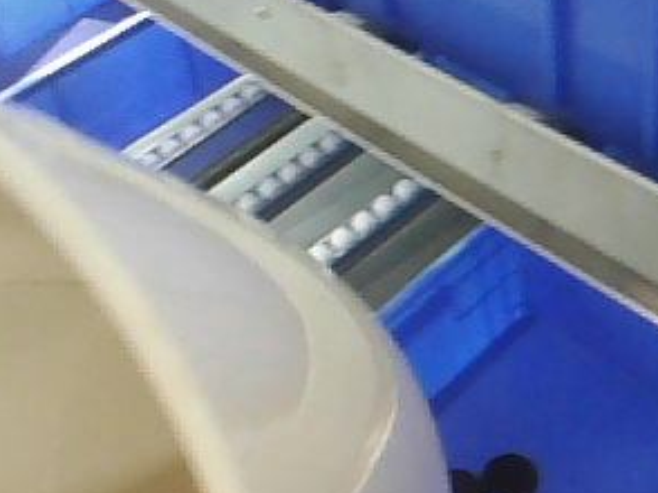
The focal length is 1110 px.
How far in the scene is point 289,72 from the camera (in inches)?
27.11

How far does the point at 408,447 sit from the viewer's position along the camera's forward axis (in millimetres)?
117

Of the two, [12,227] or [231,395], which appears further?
[12,227]

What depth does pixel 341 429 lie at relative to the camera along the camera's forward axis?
0.103m

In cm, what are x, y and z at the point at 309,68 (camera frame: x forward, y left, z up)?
(67.3, 1.1, 10.6)

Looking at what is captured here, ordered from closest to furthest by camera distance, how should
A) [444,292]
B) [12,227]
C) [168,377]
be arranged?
[168,377]
[12,227]
[444,292]

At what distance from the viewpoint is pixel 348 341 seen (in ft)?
0.417

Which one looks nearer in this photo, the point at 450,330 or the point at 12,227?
the point at 12,227

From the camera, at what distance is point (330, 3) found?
2.480ft

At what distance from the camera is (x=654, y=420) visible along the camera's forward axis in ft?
3.651

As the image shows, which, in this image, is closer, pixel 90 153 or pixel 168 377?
pixel 168 377

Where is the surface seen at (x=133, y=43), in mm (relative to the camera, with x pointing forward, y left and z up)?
(1570, 268, 277)

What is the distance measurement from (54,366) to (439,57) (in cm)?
54.7

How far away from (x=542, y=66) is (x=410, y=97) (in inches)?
3.01

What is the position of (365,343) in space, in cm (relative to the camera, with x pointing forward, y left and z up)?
(13.2, -0.4, -1.2)

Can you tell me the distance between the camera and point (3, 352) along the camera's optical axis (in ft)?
0.580

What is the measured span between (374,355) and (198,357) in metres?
0.044

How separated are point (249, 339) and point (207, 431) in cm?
2.2

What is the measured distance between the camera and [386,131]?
640mm

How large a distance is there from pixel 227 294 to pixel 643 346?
1.071m

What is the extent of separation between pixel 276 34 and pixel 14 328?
535 millimetres

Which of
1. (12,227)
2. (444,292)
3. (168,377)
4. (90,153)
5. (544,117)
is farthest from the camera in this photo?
(444,292)

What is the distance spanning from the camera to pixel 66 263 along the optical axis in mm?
168
